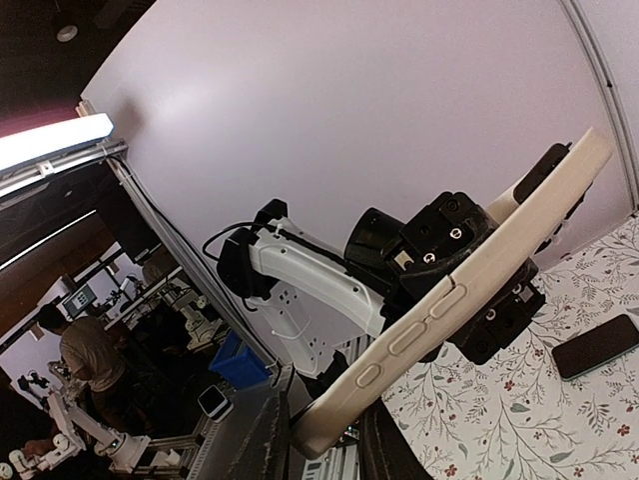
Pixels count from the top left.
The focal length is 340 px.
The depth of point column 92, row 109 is 0.684 metres.
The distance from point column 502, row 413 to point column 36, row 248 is 5.092 metres.
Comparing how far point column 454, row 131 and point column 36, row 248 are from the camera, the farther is point column 36, row 248.
